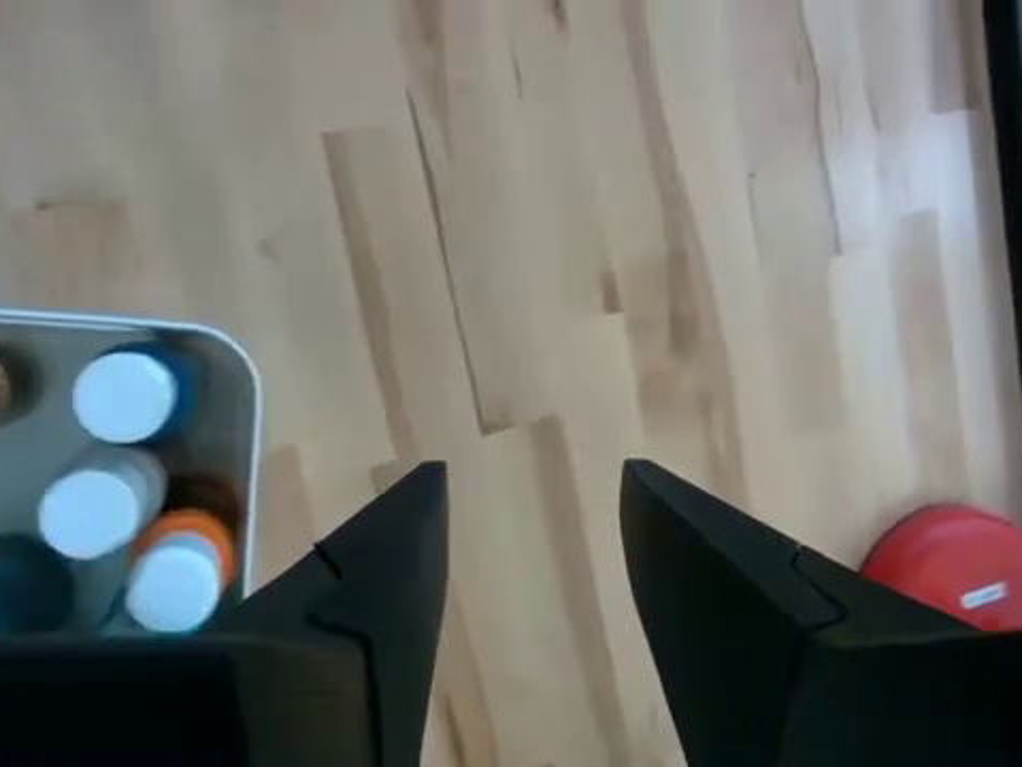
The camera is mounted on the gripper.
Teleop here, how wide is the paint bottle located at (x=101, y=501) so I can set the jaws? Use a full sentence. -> The width across the paint bottle located at (x=101, y=501) works out to 26 mm.
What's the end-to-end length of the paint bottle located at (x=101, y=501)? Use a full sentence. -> The estimate for the length of the paint bottle located at (x=101, y=501) is 40 mm.
